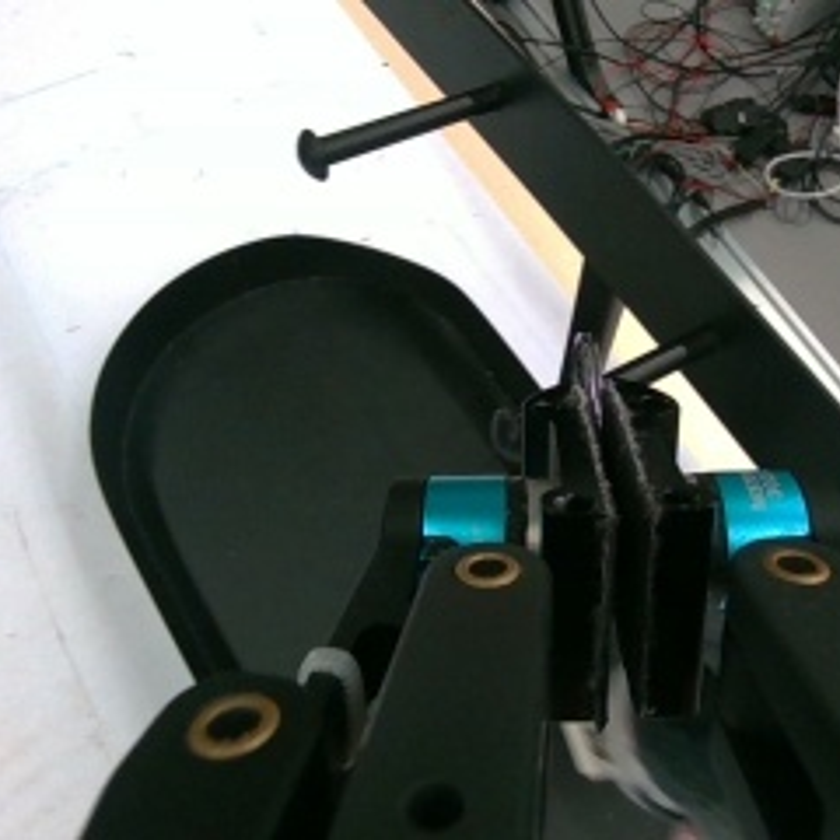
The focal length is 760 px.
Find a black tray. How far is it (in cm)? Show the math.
Location: (309, 372)
Edge pixels: (139, 565), (438, 280)
Size in the image = √((438 − 139)² + (565 − 280)²) = 413 px
Real size ≈ 15.7 cm
Depth = focal length × real size / size in the image = 760 × 15.7 / 413 = 28.9 cm
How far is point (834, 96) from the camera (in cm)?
136.2
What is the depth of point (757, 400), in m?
0.124
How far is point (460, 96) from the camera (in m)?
0.148
